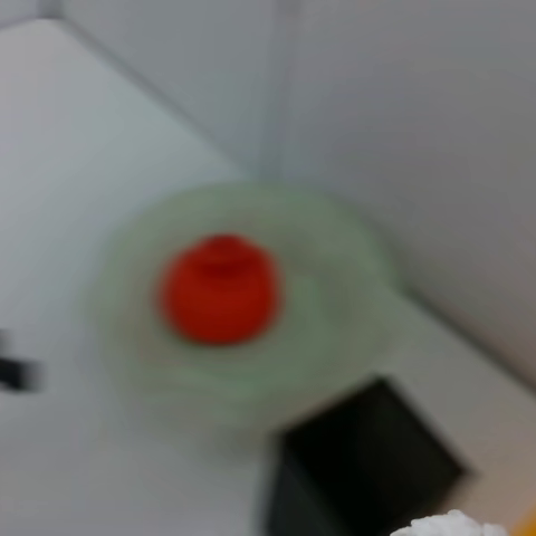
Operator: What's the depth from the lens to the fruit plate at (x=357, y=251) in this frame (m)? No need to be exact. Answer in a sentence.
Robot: Measured from the camera, the fruit plate at (x=357, y=251) is 0.53 meters away.
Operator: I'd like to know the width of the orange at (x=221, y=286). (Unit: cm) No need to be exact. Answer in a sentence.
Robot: The real-world width of the orange at (x=221, y=286) is close to 9 centimeters.
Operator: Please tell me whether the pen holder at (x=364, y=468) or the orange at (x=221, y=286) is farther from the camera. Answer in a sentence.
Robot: Between the pen holder at (x=364, y=468) and the orange at (x=221, y=286), the more distant from the lens is the orange.
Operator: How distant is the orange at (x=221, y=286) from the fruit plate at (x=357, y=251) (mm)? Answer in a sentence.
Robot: Between the fruit plate at (x=357, y=251) and the orange at (x=221, y=286), the distance is 118 millimeters.
